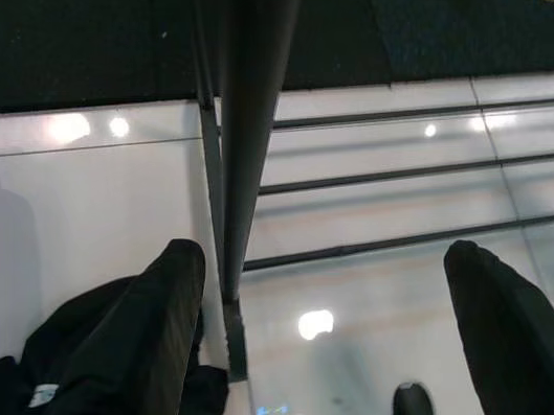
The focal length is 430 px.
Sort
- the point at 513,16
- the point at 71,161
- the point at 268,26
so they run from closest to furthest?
the point at 268,26 → the point at 71,161 → the point at 513,16

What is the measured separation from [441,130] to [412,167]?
4.10 inches

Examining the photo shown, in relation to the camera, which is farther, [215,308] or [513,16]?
[513,16]

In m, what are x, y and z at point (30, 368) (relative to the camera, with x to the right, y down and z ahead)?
(-0.308, 0.202, 0.541)

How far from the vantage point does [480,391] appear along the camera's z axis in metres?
0.08

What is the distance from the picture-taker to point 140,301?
77 millimetres

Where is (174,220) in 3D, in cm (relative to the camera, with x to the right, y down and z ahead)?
(-15.6, 2.0, 65.6)

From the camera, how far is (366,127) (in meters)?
0.75

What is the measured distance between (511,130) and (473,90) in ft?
0.34

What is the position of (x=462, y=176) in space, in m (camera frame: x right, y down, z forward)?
(0.331, -0.056, 0.741)

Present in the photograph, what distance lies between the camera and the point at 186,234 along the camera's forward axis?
0.65 meters

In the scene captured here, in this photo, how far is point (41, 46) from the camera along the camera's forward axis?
2.355 feet

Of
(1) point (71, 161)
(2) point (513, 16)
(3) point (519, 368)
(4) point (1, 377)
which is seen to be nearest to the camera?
(3) point (519, 368)

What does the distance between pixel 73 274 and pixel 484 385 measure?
635 mm

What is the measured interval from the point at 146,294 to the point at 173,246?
2.5cm

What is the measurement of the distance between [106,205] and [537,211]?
2.389ft

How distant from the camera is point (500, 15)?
2.777 ft

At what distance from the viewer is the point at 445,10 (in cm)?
83.6

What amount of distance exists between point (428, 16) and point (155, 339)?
3.014 ft

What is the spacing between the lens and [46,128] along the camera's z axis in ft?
2.27

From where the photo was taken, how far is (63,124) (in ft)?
2.28

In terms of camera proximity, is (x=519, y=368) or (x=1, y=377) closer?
(x=519, y=368)
